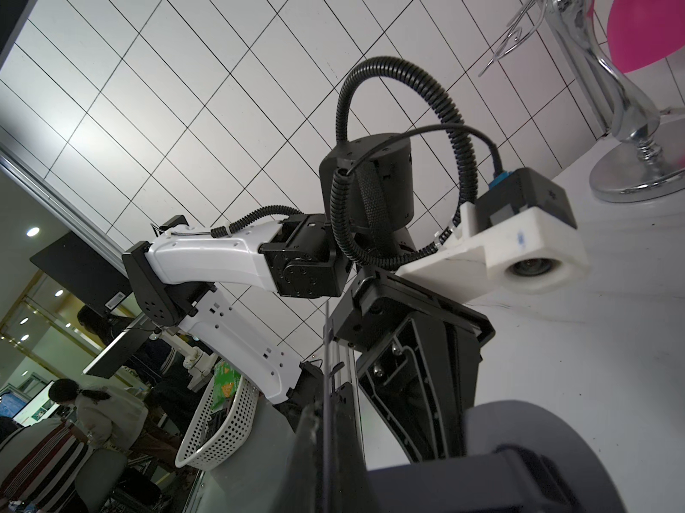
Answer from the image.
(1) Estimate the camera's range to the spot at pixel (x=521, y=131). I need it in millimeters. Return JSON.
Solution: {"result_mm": 659}
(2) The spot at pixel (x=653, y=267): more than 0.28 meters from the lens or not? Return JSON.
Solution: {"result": true}
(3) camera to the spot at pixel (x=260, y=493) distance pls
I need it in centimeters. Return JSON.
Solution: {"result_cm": 56.7}
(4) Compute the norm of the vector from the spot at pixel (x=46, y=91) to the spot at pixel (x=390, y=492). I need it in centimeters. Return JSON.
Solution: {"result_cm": 87.5}
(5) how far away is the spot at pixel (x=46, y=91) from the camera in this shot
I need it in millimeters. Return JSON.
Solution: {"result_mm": 555}
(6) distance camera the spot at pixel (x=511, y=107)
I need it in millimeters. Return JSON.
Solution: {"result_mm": 641}
